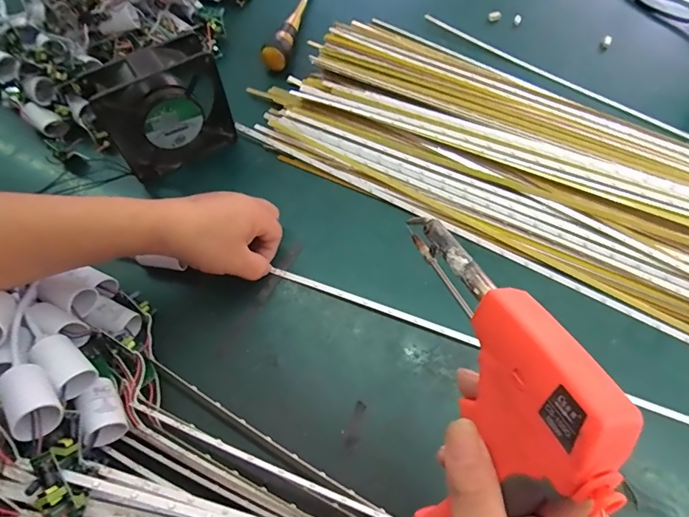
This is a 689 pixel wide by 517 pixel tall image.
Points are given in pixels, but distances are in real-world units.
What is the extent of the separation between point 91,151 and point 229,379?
1.060 feet

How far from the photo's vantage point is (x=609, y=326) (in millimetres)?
409

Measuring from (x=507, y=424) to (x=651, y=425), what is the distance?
252mm

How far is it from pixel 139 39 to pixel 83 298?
0.326 meters

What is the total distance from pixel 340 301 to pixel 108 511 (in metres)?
0.237

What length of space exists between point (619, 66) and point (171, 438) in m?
0.685

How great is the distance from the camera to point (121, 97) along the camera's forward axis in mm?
398

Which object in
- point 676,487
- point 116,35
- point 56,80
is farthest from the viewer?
point 116,35

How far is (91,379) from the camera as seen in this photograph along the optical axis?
32.2 centimetres

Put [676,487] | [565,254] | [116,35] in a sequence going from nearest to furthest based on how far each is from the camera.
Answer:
[676,487]
[565,254]
[116,35]

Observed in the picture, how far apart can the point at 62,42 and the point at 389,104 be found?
395 millimetres

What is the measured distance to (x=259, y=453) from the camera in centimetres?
33.7

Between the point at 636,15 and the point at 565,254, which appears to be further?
the point at 636,15

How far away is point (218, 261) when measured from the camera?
363 mm

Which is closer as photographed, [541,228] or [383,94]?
[541,228]

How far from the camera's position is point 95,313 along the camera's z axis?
0.389 m

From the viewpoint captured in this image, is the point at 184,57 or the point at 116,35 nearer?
the point at 184,57

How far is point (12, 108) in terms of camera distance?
0.510 metres

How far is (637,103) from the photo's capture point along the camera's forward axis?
0.567 meters

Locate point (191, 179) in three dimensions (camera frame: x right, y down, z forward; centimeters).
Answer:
(-18.0, -9.3, 51.4)

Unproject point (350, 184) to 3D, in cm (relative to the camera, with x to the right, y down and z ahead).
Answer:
(0.6, -8.1, 47.5)

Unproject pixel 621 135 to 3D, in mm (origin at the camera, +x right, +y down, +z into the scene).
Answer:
(291, -129, 459)

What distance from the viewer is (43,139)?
0.514 meters
